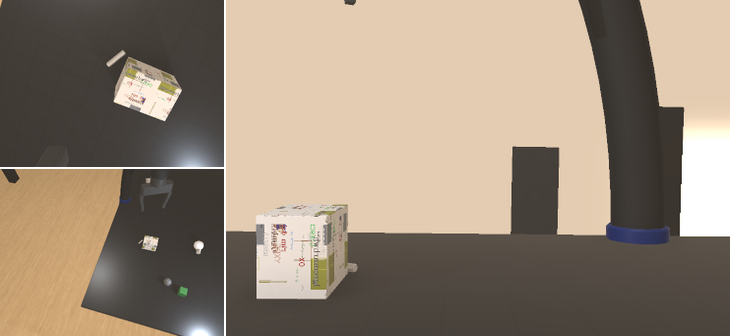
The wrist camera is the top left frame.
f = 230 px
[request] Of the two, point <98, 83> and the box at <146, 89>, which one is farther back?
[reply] Farther: point <98, 83>
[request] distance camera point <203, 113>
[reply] Somewhere near 42.4 centimeters.
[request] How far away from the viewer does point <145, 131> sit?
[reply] 44.6 centimeters from the camera.
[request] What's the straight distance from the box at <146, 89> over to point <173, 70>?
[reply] Best guess: 9.0 centimeters.
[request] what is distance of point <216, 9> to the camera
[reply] I'd estimate 35.6 centimeters.
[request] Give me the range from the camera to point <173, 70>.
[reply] The depth is 40.0 centimeters.
